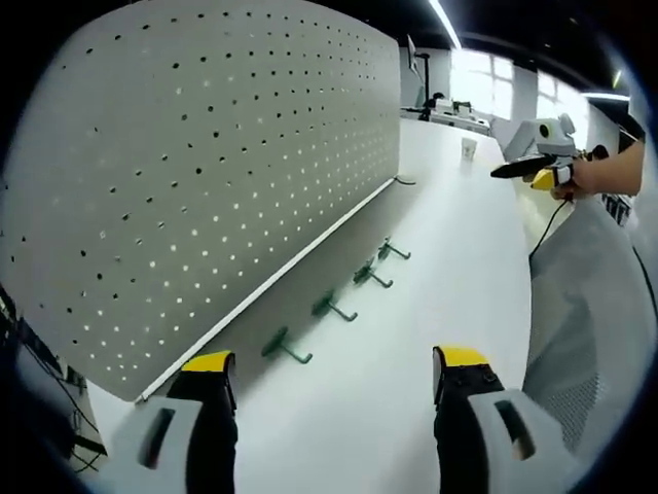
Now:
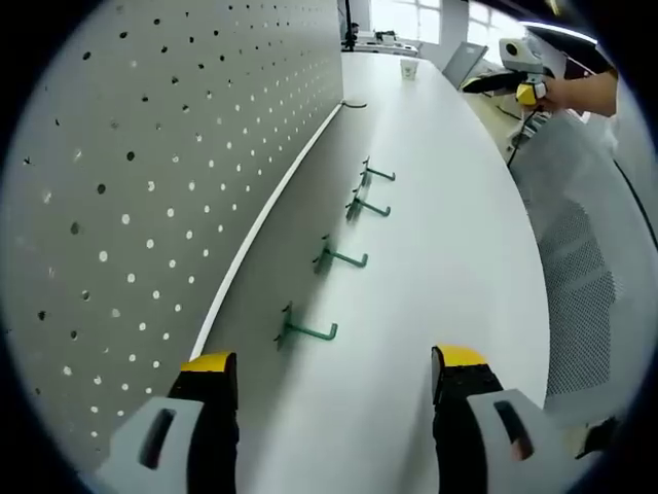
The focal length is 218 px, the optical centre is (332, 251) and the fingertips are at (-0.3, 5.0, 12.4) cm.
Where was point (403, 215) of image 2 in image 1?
[402, 290]
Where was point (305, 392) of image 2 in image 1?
[272, 400]
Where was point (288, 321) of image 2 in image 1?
[279, 340]
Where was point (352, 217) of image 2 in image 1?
[359, 281]
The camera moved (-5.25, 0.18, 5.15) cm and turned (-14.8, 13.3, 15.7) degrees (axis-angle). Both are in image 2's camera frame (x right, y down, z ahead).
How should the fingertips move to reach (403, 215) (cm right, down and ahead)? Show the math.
Same point in image 1: (402, 290)
Lens distortion: small
With the camera's turn undone = (402, 290) rotated by (14.8, -13.3, -15.7) degrees = (349, 221)
Disparity in x = 349 - 403 = -54 px
Pixels from centre = 349 - 332 = 17 px
Depth = (focal length · move right - pixels from centre · move ahead) / disparity = (218 · (-5.25) - 17 · 5.15) / (-54) = (-1144.5 - 87.55) / (-54) = -1232.05 / (-54) = 22.8 cm
Right of the camera ≈ 7.8 cm
Down from the camera ≈ -4.0 cm
Offset = (right, down, depth) - fingertips = (7.8, -4.0, 22.8) - (-0.3, 5.0, 12.4) = (8.1, -9.0, 10.4) cm
Between the fingers? no
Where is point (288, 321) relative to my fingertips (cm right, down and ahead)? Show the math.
Same point in image 1: (279, 340)
Lens distortion: small
With the camera's turn undone = (279, 340) rotated by (14.8, -13.3, -15.7) degrees = (248, 301)
Disparity in x = 248 - 288 = -40 px
Pixels from centre = 248 - 332 = -84 px
Depth = (focal length · move right - pixels from centre · move ahead) / disparity = (218 · (-5.25) - (-84) · 5.15) / (-40) = (-1144.5 - (-432.6)) / (-40) = -711.9 / (-40) = 17.8 cm
Right of the camera ≈ -3.8 cm
Down from the camera ≈ 6.0 cm
Offset = (right, down, depth) - fingertips = (-3.8, 6.0, 17.8) - (-0.3, 5.0, 12.4) = (-3.5, 1.0, 5.4) cm
Between the fingers? no
